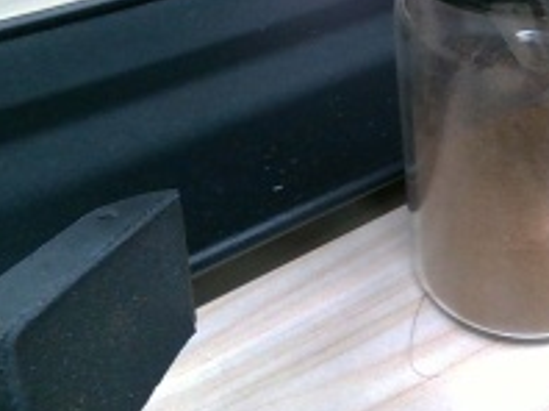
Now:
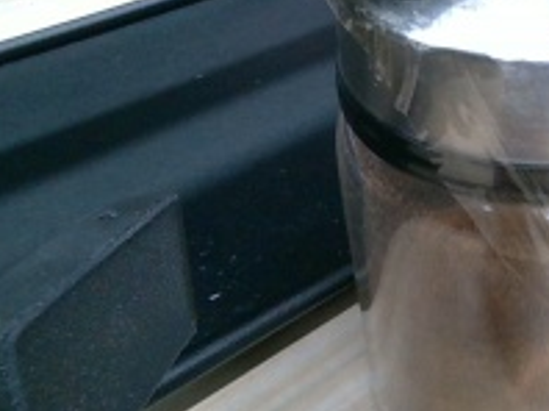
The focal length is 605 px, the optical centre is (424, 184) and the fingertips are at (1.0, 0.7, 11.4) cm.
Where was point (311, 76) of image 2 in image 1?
[363, 28]
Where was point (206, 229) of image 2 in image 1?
[269, 139]
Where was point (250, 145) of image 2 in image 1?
[308, 79]
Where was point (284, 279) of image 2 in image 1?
[338, 175]
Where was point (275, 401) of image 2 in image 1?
[327, 276]
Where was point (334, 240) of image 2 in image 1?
[383, 148]
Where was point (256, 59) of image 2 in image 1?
[314, 15]
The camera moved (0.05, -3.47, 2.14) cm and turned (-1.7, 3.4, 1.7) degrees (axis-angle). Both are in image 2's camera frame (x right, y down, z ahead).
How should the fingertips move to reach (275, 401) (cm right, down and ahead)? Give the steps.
Match in image 1: (327, 276)
Lens distortion: small
Corrected for the turn = (327, 276) rotated by (1.7, -3.4, -1.7) degrees = (293, 262)
Disparity in y = 262 − 401 = -139 px
Pixels from centre = 262 − 184 = 78 px
Depth = (focal length × move down − pixels from centre × move ahead) ÷ disparity = (605 × (-3.47) − 78 × 2.14) ÷ (-139) = (-2099.35 − 166.92) ÷ (-139) = -2266.27 ÷ (-139) = 16.3 cm
Right of the camera = (x − centre x) × depth ÷ focal length = (275 − 424) × 16.3 ÷ 605 = -4.0 cm
Down from the camera = (y − centre y) × depth ÷ focal length = (401 − 184) × 16.3 ÷ 605 = 5.8 cm
Offset = (right, down, depth) − fingertips = (-4.0, 5.8, 16.3) − (1.0, 0.7, 11.4) = (-5.0, 5.1, 4.9) cm
Is that point where the fingertips would close? no
